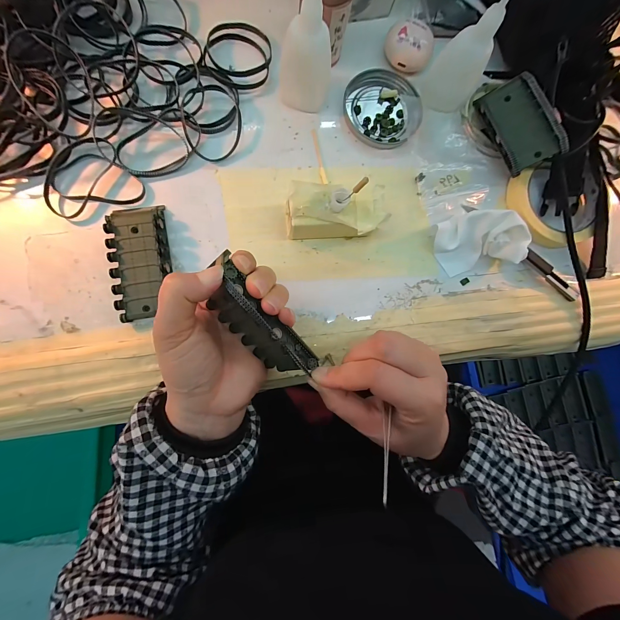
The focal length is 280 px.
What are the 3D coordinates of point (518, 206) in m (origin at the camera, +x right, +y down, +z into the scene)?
(0.212, -0.105, 0.280)

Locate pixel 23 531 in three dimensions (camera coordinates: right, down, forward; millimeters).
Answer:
(-533, 413, 512)

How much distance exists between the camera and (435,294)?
0.878 ft

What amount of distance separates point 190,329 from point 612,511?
0.366 metres

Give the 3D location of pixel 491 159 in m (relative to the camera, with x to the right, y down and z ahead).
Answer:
(0.186, -0.155, 0.282)

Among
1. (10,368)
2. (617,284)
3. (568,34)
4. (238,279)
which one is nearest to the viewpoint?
(238,279)

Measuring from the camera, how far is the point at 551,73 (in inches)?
10.19

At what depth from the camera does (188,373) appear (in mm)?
168

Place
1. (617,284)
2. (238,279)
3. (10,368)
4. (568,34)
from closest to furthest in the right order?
(238,279)
(10,368)
(568,34)
(617,284)

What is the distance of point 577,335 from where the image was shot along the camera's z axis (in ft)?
0.912

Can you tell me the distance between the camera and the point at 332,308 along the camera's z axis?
25.3 centimetres

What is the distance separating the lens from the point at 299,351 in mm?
193

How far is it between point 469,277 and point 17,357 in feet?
1.301

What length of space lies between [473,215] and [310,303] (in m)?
0.171

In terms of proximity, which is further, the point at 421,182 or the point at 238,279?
the point at 421,182

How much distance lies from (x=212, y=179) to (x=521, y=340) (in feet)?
1.095

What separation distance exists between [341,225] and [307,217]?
29mm

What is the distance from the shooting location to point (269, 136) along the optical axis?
0.865 ft

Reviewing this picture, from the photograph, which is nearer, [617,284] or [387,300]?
[387,300]

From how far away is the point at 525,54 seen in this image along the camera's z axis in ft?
0.865

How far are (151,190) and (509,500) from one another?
40.1 centimetres

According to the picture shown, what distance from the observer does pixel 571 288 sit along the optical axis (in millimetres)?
274

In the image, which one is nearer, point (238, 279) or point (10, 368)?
point (238, 279)
